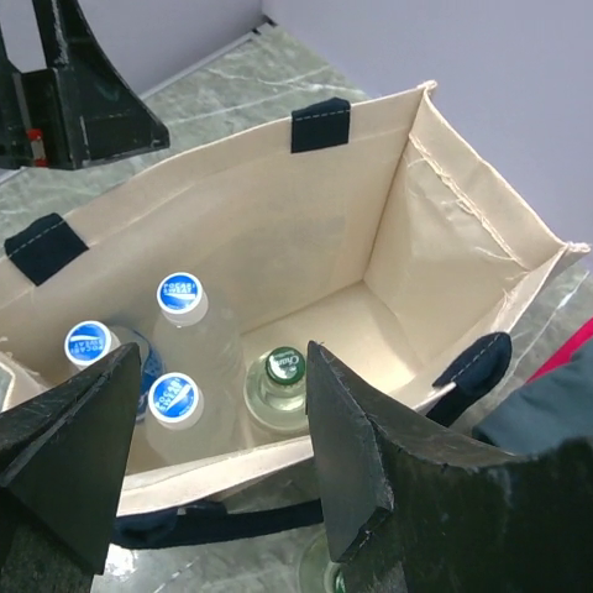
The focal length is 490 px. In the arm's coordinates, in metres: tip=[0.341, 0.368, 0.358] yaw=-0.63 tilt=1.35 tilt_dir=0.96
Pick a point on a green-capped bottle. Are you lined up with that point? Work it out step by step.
Green-capped bottle: pixel (284, 366)
Going straight down, the gripper lands at: (262, 479)
Offset right in the image: about 0.022 m
Offset up in the image: about 0.053 m
Image right, in the arm's axes = (cos(yaw), sin(yaw)) = (cos(-0.63), sin(-0.63)) = (0.808, -0.589)
Image up, in the arm's axes = (-sin(yaw), cos(yaw)) = (0.589, 0.808)
Move = offset right * image right + offset up * image up = 0.022 * (0.808, -0.589) + 0.053 * (0.589, 0.808) = (0.049, 0.030) m
Goal = tip + move = (0.341, 0.368) + (0.049, 0.030) = (0.390, 0.398) m
Length of the move = sqrt(0.049^2 + 0.030^2) = 0.057 m
Lined up (within 0.02 m)? 0.057 >= 0.02, so no
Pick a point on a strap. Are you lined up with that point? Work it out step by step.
Strap: pixel (470, 363)
Going straight down, the gripper lands at: (262, 479)
Offset right in the image: about 0.107 m
Offset up in the image: about 0.023 m
Image right, in the arm's axes = (cos(yaw), sin(yaw)) = (cos(-0.63), sin(-0.63)) = (0.808, -0.589)
Image up, in the arm's axes = (-sin(yaw), cos(yaw)) = (0.589, 0.808)
Move = offset right * image right + offset up * image up = 0.107 * (0.808, -0.589) + 0.023 * (0.589, 0.808) = (0.100, -0.044) m
Goal = tip + move = (0.341, 0.368) + (0.100, -0.044) = (0.441, 0.324) m
Length of the move = sqrt(0.100^2 + (-0.044)^2) = 0.109 m
Lined up (within 0.02 m)? 0.109 >= 0.02, so no
